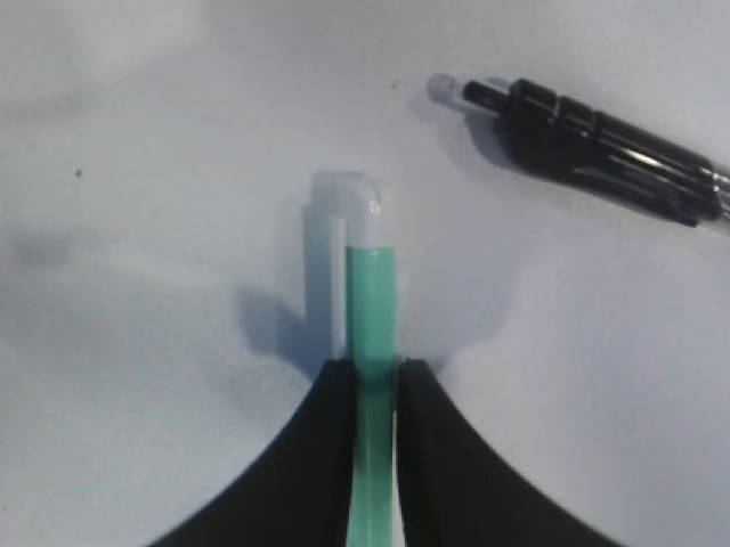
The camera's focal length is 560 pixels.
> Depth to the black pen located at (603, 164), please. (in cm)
11.2 cm
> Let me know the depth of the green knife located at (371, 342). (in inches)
4.6 in
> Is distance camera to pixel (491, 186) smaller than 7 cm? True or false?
false
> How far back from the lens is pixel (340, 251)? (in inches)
4.7 in
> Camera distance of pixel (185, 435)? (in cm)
12.7 cm
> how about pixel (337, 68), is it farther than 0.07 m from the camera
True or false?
true
